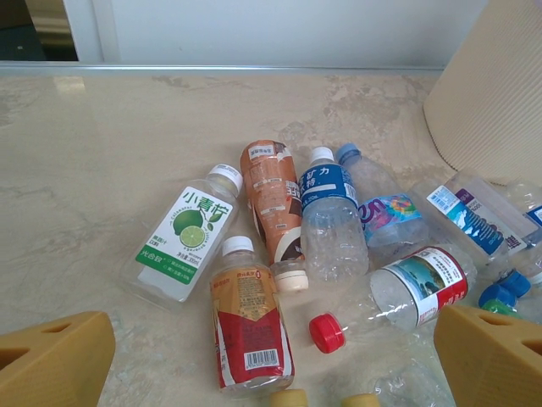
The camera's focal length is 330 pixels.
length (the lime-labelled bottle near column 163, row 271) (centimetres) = 15.8
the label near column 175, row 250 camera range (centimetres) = 29.5
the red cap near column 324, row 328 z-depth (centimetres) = 28.9
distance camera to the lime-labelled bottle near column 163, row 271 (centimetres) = 28.0
